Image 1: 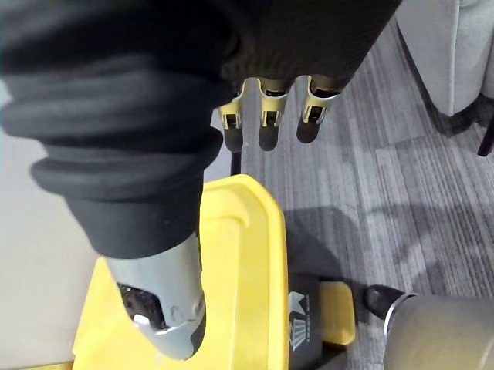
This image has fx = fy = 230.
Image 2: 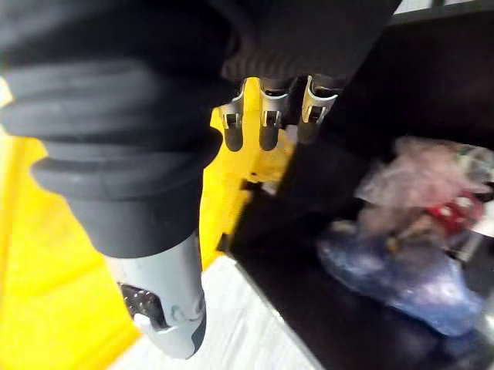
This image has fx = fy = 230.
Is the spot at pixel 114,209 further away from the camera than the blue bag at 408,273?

no

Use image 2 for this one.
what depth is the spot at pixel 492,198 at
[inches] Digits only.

13.4

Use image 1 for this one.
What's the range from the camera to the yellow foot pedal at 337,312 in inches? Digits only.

20.2

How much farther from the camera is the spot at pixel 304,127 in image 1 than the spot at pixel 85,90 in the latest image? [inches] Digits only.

4.8

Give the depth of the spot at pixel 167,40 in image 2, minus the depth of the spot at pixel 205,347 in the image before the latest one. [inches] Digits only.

-7.5

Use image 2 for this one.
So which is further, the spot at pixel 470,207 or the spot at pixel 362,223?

spot at pixel 362,223

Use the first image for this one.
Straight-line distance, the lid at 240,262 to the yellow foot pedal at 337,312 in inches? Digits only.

15.2

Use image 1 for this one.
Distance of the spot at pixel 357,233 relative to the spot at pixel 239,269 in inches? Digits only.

18.0

